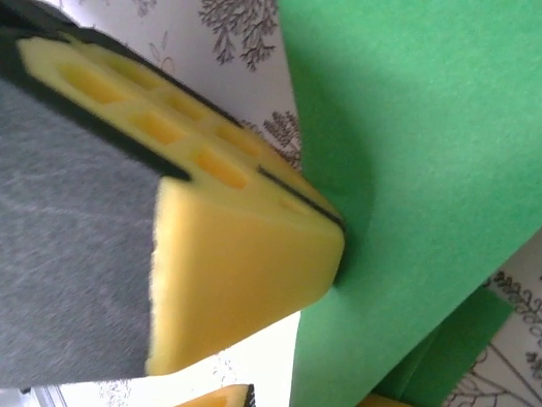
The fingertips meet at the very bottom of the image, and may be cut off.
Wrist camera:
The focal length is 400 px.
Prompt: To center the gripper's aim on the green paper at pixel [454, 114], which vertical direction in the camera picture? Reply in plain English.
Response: Judging by the wrist camera, the tool tip reaches alignment with the green paper at pixel [454, 114] by moving up.

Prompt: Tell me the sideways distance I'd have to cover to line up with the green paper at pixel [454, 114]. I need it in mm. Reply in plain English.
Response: The horizontal offset in the image from the tool tip to the green paper at pixel [454, 114] is 27 mm right.

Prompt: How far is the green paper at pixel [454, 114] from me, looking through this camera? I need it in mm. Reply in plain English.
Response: The picture puts the green paper at pixel [454, 114] at a depth of 65 mm.

